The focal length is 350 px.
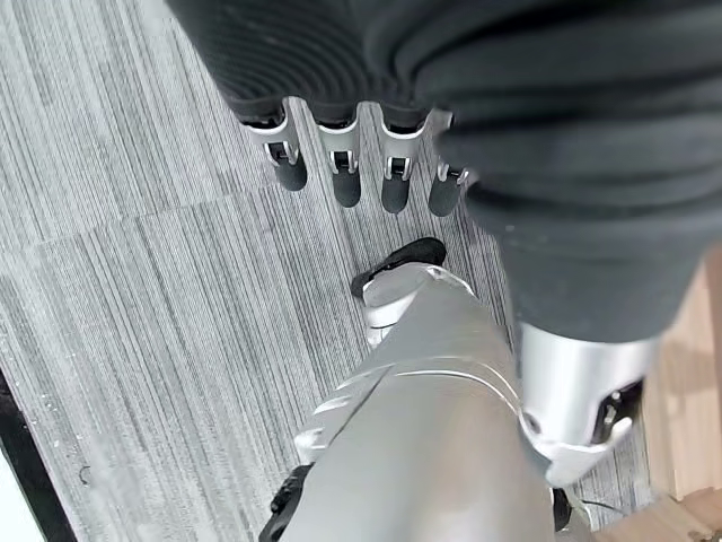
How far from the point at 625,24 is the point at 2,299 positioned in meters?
0.879

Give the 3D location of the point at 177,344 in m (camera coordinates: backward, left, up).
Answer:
(-0.632, 0.343, -0.097)

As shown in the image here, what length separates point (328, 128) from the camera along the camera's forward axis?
5.59 inches

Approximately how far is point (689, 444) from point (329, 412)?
0.816m

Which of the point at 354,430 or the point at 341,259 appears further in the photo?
the point at 341,259

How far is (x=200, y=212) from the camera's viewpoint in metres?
0.604

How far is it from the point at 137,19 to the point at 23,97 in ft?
0.746

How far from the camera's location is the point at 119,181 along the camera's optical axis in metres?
0.590

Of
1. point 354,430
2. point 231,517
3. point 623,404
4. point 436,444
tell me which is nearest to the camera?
point 623,404

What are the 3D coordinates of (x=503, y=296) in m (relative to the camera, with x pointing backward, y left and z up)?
(-0.659, -0.251, -0.010)

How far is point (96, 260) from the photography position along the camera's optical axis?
60.5 centimetres

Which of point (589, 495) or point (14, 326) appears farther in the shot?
point (589, 495)

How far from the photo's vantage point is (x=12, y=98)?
56.3cm

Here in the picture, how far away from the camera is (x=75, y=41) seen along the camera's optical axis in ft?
1.820

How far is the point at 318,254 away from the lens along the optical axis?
2.052 feet

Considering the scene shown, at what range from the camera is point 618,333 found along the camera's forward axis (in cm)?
7.0

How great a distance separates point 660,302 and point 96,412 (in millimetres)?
827

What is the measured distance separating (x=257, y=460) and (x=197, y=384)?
182mm

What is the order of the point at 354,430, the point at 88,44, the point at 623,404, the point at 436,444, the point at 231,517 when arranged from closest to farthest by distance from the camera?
1. the point at 623,404
2. the point at 436,444
3. the point at 354,430
4. the point at 88,44
5. the point at 231,517

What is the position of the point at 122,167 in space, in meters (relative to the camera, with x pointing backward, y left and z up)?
(-0.587, 0.410, 0.204)

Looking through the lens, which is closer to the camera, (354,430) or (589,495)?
(354,430)

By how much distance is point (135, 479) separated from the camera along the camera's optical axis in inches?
26.00

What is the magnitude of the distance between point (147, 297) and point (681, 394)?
0.984 m
